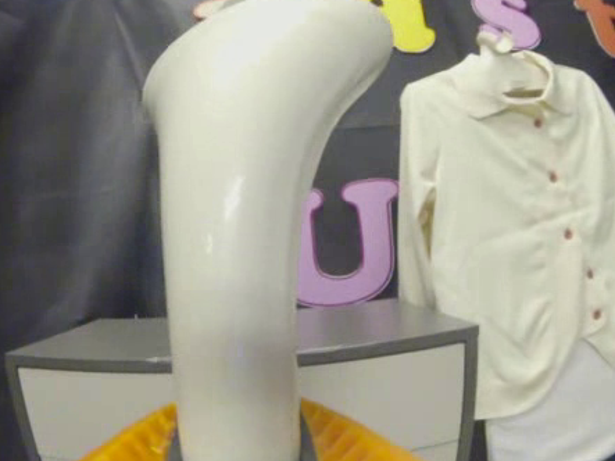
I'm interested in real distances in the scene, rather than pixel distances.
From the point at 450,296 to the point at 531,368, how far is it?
0.573ft

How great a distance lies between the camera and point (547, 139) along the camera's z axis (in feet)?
2.054

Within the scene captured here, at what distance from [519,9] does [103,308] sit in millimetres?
1314

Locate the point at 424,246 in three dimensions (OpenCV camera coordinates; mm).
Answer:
(161, 26, 612)

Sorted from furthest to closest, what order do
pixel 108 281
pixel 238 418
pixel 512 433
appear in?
1. pixel 108 281
2. pixel 512 433
3. pixel 238 418

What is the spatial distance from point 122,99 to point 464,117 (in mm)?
676

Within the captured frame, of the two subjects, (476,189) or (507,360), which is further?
(476,189)

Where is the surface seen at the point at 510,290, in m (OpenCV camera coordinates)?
(0.279, 0.096, 0.576)

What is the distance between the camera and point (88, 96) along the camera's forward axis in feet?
2.618

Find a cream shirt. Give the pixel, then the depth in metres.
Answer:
[526, 233], 0.596 metres

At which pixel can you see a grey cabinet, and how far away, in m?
[401, 371], 0.429 m

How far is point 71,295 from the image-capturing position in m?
0.667

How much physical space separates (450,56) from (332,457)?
109.0 centimetres

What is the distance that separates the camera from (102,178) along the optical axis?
2.520 feet

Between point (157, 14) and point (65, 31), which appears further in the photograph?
point (157, 14)

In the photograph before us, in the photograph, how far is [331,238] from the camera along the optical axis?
36.82 inches

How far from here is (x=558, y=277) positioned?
23.03 inches

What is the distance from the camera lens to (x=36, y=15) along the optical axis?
667 millimetres

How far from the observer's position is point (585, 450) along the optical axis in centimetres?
52.7

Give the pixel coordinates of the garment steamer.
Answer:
[242, 246]
